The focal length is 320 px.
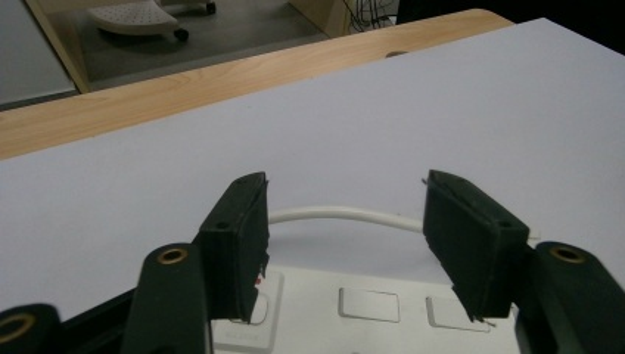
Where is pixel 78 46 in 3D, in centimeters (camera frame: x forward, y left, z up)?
(144.9, 106.9, 59.7)

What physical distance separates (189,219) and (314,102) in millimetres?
156

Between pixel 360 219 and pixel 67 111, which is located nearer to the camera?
pixel 360 219

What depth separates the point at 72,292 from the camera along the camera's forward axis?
176mm

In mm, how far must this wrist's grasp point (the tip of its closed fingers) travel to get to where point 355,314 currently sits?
71

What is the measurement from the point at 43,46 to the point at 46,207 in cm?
119.2

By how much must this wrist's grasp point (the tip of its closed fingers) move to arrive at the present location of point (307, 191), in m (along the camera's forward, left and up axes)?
(0.119, 0.014, -0.002)

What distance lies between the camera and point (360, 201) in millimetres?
229

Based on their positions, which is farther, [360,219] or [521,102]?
[521,102]

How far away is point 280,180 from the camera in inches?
9.31

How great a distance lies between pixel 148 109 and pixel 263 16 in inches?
68.52

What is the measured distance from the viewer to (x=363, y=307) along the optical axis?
6.11 inches

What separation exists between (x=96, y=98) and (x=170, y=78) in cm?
7.3

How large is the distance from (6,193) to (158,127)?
0.107 metres

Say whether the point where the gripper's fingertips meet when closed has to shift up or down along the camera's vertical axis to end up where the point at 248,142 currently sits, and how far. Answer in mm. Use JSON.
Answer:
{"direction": "up", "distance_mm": 36}

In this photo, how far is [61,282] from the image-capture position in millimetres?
179

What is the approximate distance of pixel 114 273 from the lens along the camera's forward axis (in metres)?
0.184

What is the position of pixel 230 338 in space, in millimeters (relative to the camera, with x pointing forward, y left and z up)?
(142, 37, -72)

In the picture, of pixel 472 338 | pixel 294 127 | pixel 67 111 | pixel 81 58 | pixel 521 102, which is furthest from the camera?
pixel 81 58

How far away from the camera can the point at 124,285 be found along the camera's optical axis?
18.0 centimetres

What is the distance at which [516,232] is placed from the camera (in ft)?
0.221

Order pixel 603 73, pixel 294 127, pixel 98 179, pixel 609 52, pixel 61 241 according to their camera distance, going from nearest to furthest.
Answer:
pixel 61 241 → pixel 98 179 → pixel 294 127 → pixel 603 73 → pixel 609 52

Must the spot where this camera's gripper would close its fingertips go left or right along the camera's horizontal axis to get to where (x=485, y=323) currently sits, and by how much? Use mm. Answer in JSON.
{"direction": "right", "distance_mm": 75}

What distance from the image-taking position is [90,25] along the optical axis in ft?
5.357

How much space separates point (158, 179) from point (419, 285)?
0.187 meters

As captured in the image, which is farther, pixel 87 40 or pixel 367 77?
pixel 87 40

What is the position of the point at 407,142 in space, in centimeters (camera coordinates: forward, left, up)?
(27.4, -8.1, 3.0)
